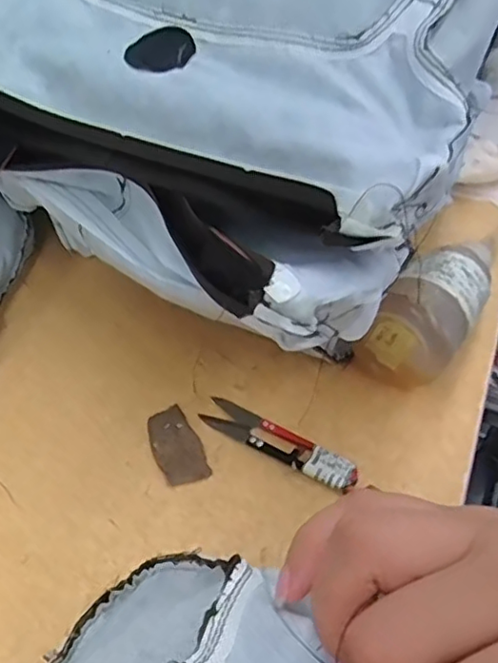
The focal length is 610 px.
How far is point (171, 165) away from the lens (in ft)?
1.07

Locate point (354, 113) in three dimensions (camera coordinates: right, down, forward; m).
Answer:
(0.048, -0.101, 0.303)

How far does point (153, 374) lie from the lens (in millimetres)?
424

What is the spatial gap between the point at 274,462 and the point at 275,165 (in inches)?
6.93

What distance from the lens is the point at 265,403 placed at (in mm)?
406

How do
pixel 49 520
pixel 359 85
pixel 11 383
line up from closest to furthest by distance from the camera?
pixel 359 85 < pixel 49 520 < pixel 11 383

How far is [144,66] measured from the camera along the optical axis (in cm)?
33.6

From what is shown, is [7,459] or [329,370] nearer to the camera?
[7,459]

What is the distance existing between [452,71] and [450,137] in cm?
3.9

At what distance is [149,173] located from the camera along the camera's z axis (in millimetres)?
331

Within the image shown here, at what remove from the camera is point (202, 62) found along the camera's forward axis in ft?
1.11

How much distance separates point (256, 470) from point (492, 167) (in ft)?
1.12

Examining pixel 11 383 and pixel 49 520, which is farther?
pixel 11 383

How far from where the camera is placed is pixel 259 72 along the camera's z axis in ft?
1.07

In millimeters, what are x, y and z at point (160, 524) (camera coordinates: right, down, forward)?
(-52, 114, 349)

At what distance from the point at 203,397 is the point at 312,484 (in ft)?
0.31

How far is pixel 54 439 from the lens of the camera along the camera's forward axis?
1.266ft

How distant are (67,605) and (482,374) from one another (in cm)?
30.4

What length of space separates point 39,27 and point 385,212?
0.24m

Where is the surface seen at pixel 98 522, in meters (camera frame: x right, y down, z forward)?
(-0.089, 0.114, 0.348)

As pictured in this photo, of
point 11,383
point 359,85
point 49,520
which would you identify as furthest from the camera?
point 11,383

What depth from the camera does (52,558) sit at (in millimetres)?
332
